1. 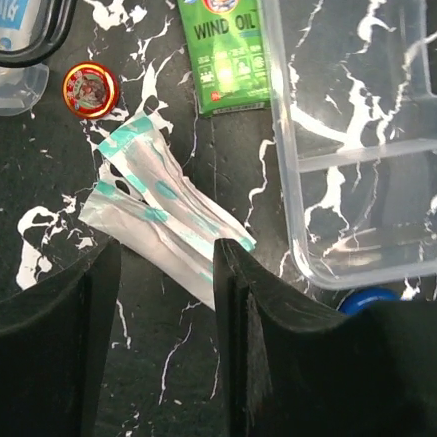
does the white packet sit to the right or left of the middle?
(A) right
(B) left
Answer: B
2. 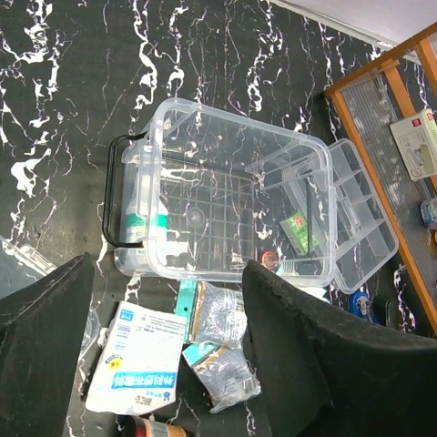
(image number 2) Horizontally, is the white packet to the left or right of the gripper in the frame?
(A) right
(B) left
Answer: B
